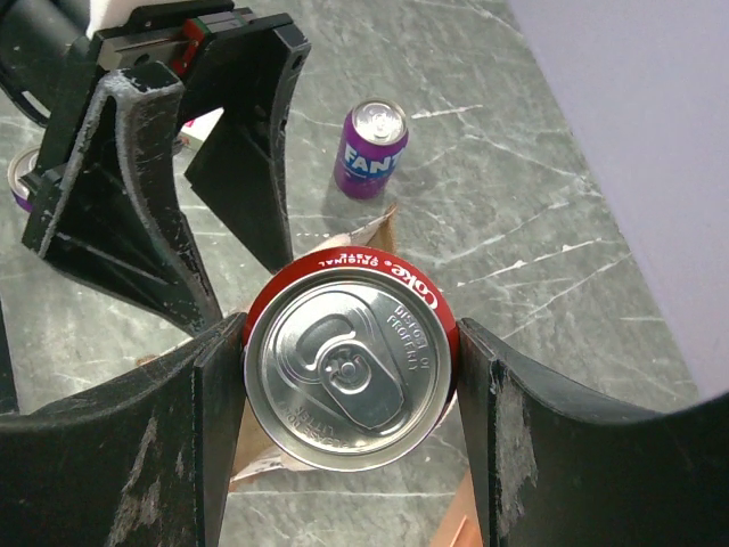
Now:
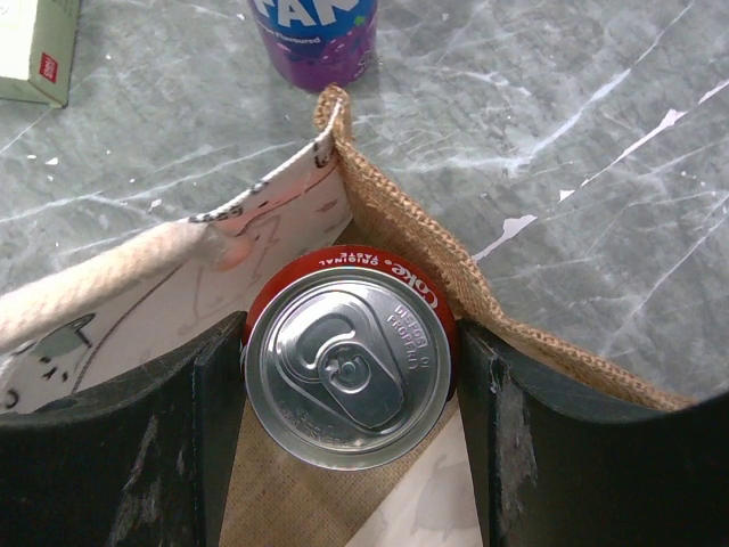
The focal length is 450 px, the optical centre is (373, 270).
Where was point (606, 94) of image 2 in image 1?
[491, 242]
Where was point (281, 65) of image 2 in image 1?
[339, 180]
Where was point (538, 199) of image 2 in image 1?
[446, 282]
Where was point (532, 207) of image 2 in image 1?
[442, 285]
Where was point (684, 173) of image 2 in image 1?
[520, 292]
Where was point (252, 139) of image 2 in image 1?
[311, 209]
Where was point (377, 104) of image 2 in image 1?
[379, 212]
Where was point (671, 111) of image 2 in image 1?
[519, 260]
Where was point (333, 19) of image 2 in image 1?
[375, 172]
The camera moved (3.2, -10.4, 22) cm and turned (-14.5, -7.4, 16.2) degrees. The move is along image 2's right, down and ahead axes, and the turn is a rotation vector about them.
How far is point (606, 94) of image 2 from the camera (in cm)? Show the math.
Same point in image 1: (491, 242)
Lens distortion: small
Corrected for the turn = (491, 242) rotated by (14.5, 7.4, -16.2) degrees = (533, 76)
Parallax in x = 533 − 606 = -73 px
Pixels from centre = 533 − 373 = 160 px
Depth = (focal length × move right − pixels from centre × move ahead) / parallax = (450 × 3.2 − 160 × 22) / (-73) = (1440 − 3520) / (-73) = -2080 / (-73) = 28.5 cm
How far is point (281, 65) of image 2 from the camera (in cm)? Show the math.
Same point in image 1: (339, 180)
Lens distortion: small
Corrected for the turn = (339, 180) rotated by (14.5, 7.4, -16.2) degrees = (354, 61)
Parallax in x = 354 − 281 = 73 px
Pixels from centre = 354 − 373 = -19 px
Depth = (focal length × move right − pixels from centre × move ahead) / parallax = (450 × 3.2 − (-19) × 22) / 73 = (1440 − (-418)) / 73 = 1858 / 73 = 25.5 cm
